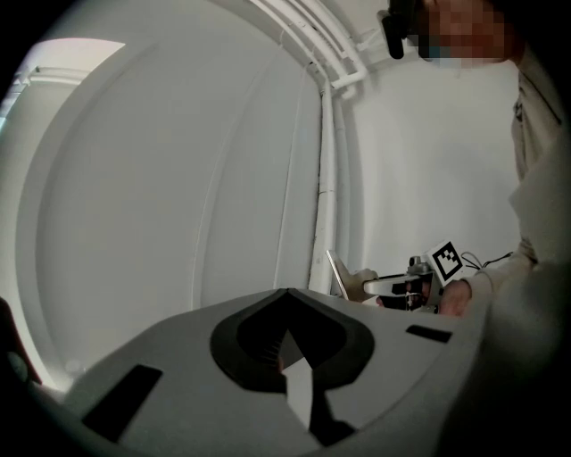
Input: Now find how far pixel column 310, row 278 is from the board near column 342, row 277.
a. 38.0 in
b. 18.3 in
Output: b
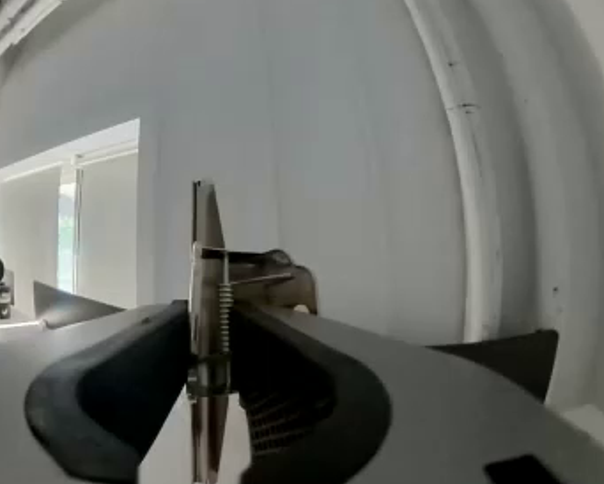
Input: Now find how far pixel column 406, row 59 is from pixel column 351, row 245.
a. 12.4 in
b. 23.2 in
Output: b
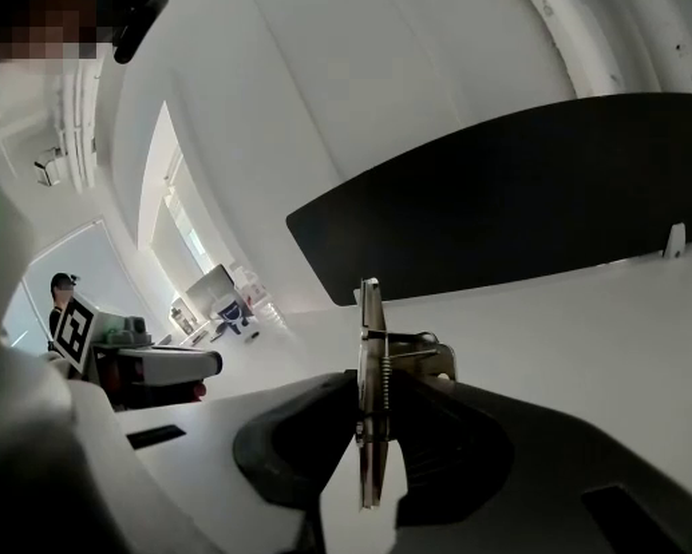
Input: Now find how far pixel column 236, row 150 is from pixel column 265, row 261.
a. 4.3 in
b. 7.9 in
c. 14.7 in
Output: c
